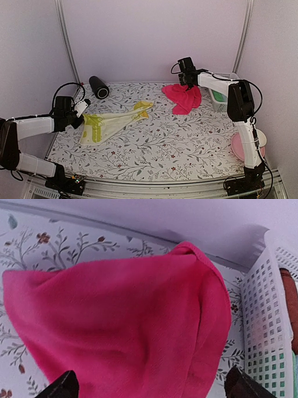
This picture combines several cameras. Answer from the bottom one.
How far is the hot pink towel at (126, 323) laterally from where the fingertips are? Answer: Left by 2.5 cm
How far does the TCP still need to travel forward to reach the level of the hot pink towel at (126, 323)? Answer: 9.9 cm
